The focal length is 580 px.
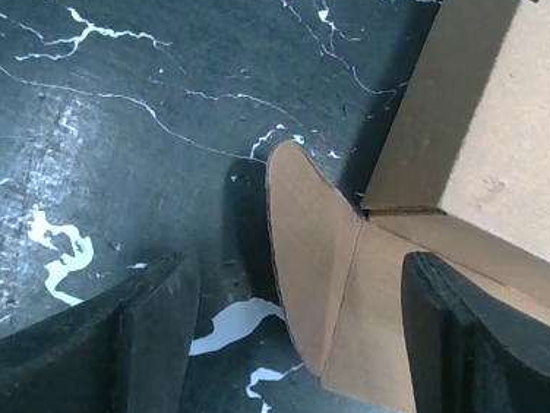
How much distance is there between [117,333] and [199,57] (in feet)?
0.37

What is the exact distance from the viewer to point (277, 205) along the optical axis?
15.8cm

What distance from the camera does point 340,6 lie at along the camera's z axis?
199 mm

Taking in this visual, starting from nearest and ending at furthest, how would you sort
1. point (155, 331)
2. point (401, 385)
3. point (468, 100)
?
point (155, 331)
point (468, 100)
point (401, 385)

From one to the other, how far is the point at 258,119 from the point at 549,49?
9.2cm

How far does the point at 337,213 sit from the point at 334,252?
0.01 metres

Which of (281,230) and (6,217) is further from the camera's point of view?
(6,217)

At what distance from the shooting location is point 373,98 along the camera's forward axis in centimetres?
20.1

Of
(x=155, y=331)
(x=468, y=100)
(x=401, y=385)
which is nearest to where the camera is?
(x=155, y=331)

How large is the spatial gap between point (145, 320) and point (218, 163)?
3.40 inches

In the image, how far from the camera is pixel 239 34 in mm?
193

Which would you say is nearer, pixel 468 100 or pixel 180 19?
pixel 468 100

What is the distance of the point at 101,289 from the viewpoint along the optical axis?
18.4cm

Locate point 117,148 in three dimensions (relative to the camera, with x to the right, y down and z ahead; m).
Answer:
(-0.049, -0.018, 0.186)

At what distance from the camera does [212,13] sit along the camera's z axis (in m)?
0.19

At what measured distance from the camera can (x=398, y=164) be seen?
0.579 ft

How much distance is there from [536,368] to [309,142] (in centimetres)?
13.5

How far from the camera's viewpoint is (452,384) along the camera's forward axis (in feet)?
0.32

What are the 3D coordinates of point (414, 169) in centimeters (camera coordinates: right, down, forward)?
(4.0, -1.1, 16.2)

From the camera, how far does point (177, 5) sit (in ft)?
0.62

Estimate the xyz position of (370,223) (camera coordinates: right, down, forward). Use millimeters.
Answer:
(33, 6, 195)

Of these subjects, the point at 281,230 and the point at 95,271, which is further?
the point at 95,271

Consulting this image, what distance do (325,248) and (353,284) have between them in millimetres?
18
